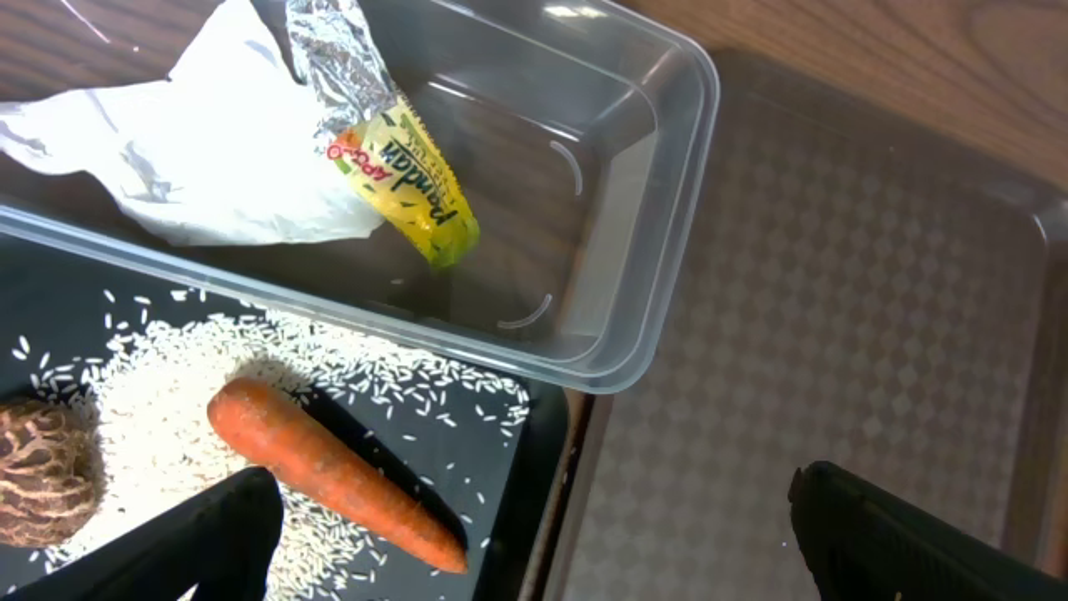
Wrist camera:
Would nudging the camera rightward bring the carrot closer to the middle of the view?

no

Suppose the image is mirrored so that its top and bottom trade places. Is the carrot then on the right or left side?

left

If you cut the picture in two and binned the half without the part of the black tray @ (54, 303), which half, right or left, did you bin?

right

